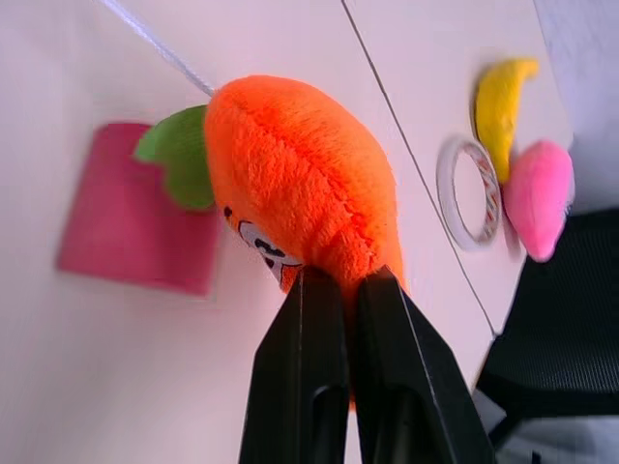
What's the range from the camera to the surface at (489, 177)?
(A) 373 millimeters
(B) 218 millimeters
(A)
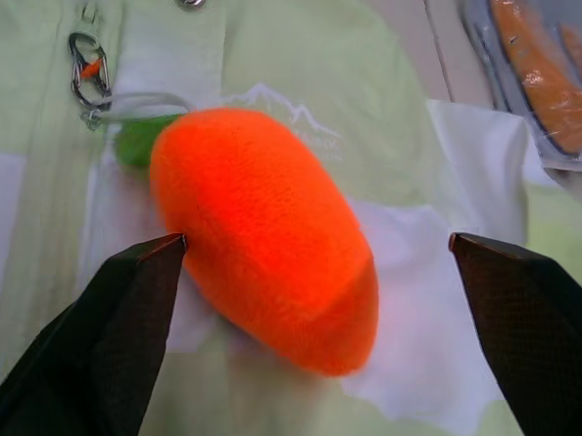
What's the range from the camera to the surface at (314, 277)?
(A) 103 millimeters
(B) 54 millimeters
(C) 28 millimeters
(A)
